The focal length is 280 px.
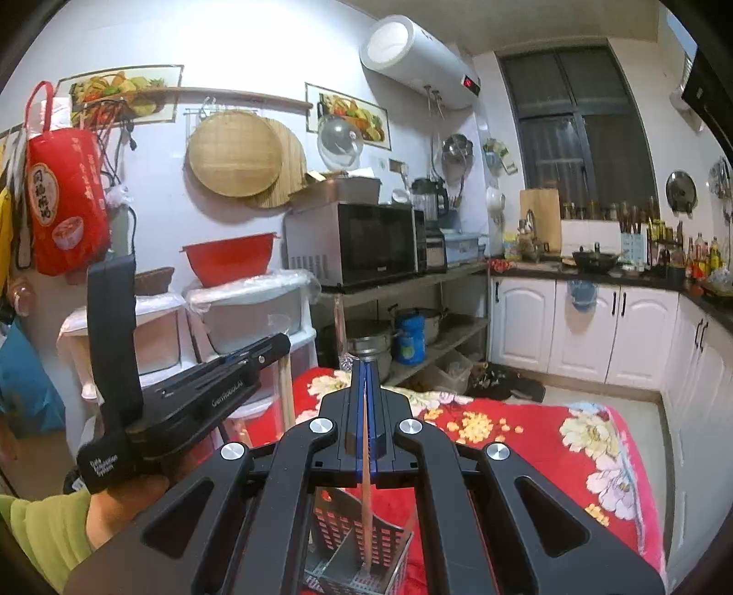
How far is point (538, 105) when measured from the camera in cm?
158.4

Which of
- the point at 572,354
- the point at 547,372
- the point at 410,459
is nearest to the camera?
the point at 410,459

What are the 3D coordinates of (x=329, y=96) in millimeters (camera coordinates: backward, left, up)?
(-1140, 175, 1032)

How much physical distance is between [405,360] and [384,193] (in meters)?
0.909

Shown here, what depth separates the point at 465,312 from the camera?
1.790m

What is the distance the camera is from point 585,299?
1.165 meters

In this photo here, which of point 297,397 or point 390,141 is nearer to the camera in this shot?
point 297,397

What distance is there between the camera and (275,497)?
0.164ft

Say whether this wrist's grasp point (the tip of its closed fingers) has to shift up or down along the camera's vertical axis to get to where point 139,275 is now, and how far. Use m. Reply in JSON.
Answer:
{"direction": "up", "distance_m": 0.099}

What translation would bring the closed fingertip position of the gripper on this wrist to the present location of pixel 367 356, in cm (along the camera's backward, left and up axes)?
(-82.0, -1.0, -15.1)

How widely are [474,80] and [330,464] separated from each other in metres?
2.218

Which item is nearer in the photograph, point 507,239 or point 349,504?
point 349,504

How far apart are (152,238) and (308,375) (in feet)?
2.279

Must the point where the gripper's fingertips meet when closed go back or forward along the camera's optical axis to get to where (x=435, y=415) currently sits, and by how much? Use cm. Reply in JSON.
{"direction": "forward", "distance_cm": 38.5}

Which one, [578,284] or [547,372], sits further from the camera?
[547,372]

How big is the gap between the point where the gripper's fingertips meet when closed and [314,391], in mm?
559

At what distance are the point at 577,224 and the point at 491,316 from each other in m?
0.992

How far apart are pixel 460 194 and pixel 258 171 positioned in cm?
145.7

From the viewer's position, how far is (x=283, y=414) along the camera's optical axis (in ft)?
0.699

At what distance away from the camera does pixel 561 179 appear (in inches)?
65.86

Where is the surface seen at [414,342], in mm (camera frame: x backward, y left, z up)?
(-1128, -208, -169)

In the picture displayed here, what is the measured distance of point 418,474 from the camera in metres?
0.064

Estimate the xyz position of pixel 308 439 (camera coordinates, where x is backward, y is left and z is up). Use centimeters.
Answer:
(-7.1, 1.6, -3.9)

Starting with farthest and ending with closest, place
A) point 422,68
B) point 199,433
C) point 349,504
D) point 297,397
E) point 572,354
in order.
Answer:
point 572,354
point 422,68
point 297,397
point 349,504
point 199,433

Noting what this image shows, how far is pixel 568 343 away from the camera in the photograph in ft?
4.328

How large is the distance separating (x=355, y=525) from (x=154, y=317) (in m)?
0.584

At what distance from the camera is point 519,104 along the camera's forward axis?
1.690 meters
